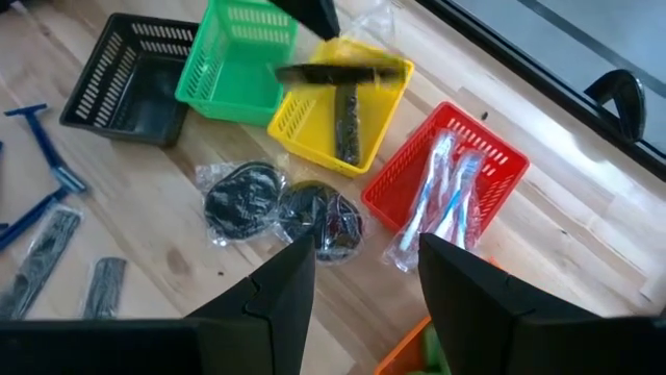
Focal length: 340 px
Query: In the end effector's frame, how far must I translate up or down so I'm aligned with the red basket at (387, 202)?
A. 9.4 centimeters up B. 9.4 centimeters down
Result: B
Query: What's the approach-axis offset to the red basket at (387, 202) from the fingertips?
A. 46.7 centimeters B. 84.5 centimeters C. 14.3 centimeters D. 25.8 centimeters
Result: D
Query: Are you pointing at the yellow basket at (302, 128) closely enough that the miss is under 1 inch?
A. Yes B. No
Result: B
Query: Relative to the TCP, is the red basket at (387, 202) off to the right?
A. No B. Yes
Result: B
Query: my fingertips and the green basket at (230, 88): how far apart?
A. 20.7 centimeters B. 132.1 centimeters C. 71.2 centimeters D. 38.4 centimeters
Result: D
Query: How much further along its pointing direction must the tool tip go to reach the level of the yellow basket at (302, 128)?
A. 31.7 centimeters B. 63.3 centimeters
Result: A
